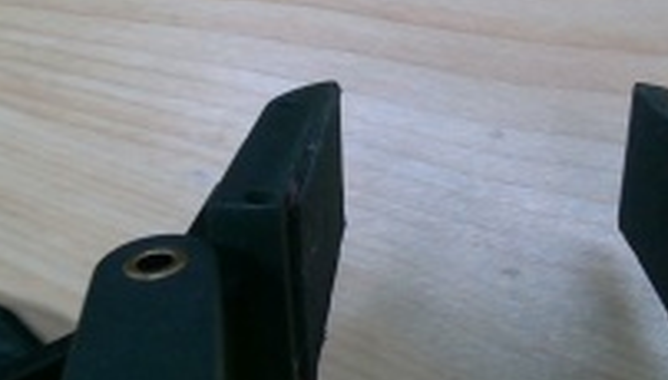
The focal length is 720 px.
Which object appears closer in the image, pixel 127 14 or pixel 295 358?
pixel 295 358

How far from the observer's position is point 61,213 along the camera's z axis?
13.9cm

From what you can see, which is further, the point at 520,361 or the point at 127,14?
the point at 127,14

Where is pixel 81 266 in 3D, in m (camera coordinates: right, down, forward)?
(-0.043, 0.013, 0.133)

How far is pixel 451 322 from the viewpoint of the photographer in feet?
0.380

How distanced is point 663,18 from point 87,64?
11.8 cm

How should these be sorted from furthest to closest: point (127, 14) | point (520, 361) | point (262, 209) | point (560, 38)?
point (127, 14) > point (560, 38) > point (520, 361) > point (262, 209)

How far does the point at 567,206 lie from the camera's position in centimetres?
12.0

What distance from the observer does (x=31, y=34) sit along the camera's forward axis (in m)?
0.161

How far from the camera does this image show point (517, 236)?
0.120m

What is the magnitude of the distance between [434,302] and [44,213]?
0.241 ft

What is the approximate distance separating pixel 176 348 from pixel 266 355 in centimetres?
2.0

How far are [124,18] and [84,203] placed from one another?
4.4 centimetres

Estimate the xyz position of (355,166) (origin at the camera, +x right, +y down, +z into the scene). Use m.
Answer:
(0.004, -0.004, 0.132)

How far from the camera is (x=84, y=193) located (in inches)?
5.51

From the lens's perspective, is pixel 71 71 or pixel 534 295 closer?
pixel 534 295

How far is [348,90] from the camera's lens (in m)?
0.139

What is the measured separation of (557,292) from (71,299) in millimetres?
82

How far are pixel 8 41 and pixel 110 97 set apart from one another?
31 mm

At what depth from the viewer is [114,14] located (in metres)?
0.159

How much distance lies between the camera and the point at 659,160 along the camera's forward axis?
8.4 centimetres

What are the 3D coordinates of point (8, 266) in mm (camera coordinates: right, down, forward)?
(-57, 13, 136)

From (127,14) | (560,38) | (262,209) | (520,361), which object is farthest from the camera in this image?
(127,14)
